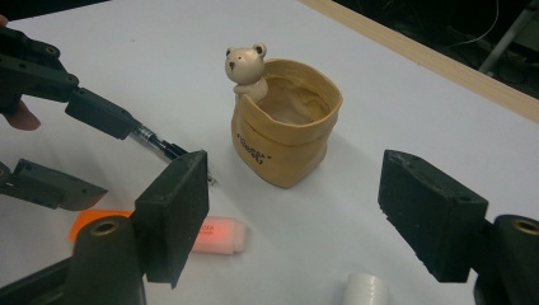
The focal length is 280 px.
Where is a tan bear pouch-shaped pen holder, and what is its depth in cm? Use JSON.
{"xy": [284, 125], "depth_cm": 17.7}
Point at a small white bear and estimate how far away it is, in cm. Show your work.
Location: (244, 64)
Edge pixels: (245, 48), (247, 95)
Span in the image = sqrt((247 - 245)^2 + (95 - 48)^2) = 47 px
Actual span ≈ 3.0 cm
Distance = focal length * actual span / span in the image = 280 * 3.0 / 47 = 17.9 cm
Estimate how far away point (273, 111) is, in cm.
25.0
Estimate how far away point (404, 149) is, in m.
0.271
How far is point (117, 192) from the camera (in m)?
0.224
